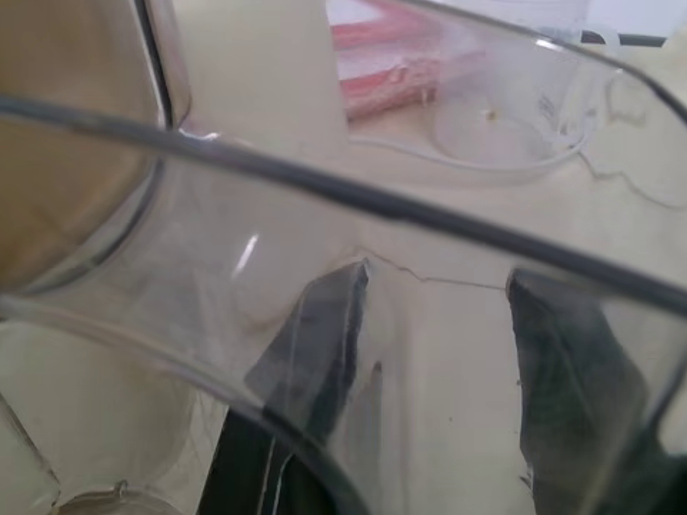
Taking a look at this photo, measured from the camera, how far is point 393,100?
1.161 feet

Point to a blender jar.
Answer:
[462,246]

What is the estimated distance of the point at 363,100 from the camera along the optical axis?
0.350 meters

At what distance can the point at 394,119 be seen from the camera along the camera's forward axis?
350 mm

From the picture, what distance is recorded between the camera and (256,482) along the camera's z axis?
2.44 inches

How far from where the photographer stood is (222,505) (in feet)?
0.198

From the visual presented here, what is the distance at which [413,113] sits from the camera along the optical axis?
0.353 m

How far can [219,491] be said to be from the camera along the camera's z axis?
0.202 ft
